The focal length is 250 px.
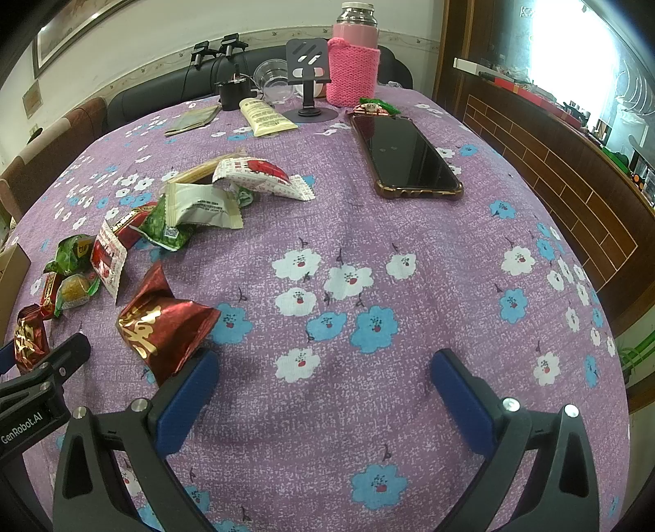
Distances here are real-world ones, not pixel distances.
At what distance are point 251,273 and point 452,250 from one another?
0.122 metres

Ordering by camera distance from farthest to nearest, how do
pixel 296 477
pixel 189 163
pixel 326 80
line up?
pixel 326 80 > pixel 189 163 > pixel 296 477

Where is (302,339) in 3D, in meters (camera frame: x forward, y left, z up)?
(0.115, 0.011, -0.029)

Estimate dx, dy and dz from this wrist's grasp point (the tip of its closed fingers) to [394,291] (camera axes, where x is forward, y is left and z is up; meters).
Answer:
(0.000, -0.035, 0.029)

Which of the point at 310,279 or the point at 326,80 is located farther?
the point at 326,80

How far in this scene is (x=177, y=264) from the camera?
0.143 metres

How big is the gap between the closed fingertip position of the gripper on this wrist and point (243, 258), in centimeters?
7.0

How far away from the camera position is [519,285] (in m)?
0.121

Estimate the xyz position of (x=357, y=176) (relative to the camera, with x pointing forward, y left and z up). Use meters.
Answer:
(0.194, -0.026, 0.083)

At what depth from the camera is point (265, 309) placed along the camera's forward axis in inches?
4.91

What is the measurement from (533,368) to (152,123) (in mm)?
673

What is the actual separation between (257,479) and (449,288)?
13.3 cm

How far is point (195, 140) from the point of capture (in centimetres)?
26.7

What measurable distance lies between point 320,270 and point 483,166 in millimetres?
207

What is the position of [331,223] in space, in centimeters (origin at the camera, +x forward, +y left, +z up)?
(16.0, -0.4, 3.5)

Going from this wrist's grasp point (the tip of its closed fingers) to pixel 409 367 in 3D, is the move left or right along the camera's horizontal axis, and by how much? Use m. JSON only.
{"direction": "right", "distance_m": 0.037}

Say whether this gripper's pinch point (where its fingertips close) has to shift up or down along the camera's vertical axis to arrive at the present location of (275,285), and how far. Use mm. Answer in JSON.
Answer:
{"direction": "up", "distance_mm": 32}

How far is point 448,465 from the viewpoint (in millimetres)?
75

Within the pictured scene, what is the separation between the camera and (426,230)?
0.510ft

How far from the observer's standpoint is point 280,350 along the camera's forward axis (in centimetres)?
11.2

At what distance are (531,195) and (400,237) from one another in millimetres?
179

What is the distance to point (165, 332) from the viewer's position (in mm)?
89

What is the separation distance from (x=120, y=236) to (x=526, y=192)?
0.364 metres

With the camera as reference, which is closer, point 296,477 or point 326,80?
point 296,477

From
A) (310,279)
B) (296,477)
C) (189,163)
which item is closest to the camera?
(296,477)

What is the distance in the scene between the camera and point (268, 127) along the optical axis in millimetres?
250

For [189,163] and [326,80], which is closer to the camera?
[189,163]
